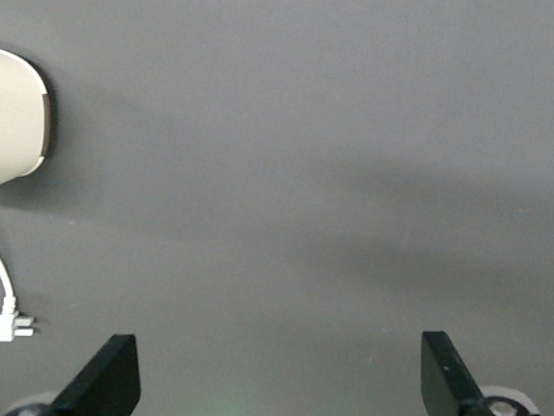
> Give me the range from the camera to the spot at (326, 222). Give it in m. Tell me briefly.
Roughly 0.535 meters.
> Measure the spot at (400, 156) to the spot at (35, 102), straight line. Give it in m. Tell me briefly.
Just about 0.378 meters.
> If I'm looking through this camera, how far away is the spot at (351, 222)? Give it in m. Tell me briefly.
Maybe 0.531 meters.
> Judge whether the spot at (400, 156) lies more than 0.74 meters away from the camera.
nope
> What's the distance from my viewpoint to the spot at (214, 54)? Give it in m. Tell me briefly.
Approximately 0.490 meters.
